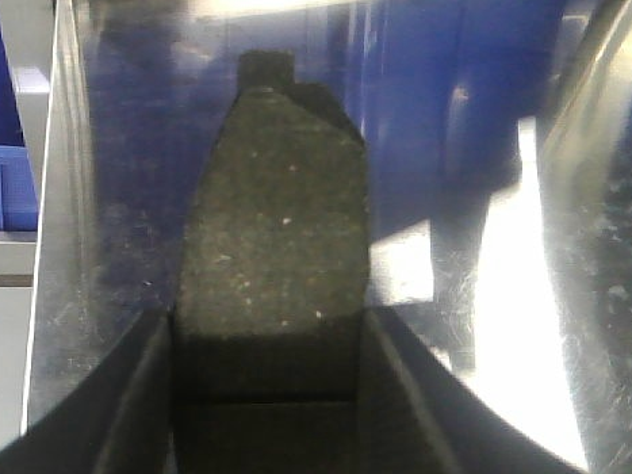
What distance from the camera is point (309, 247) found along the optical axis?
12.1 cm

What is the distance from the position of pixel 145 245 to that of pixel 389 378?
0.29 metres

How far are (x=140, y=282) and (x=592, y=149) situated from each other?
335mm

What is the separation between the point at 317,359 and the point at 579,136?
0.44 meters

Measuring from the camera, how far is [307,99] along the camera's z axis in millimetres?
125

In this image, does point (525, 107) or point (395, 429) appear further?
point (525, 107)

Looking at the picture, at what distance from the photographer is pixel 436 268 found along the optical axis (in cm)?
39.5

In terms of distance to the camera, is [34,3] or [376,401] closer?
[376,401]

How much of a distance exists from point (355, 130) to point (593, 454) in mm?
275

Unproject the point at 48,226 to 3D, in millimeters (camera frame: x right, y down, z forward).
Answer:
(-152, -5, 370)

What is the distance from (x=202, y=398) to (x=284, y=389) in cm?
1.5

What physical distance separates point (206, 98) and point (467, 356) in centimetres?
24.5

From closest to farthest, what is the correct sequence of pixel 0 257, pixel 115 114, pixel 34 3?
1. pixel 115 114
2. pixel 34 3
3. pixel 0 257

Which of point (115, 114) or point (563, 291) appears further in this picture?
point (115, 114)

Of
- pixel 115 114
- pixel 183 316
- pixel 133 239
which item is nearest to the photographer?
pixel 183 316

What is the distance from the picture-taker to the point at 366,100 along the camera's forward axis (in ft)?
1.61

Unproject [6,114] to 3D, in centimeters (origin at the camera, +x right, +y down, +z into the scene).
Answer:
(-45.1, -17.7, 93.6)

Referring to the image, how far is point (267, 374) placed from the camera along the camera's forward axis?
0.12m

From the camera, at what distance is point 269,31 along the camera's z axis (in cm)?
52.9

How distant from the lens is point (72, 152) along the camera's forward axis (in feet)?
1.34

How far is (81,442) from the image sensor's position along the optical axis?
0.08 m

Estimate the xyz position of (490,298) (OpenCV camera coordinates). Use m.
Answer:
(0.097, 0.034, 0.388)

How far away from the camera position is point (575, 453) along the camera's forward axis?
337 millimetres
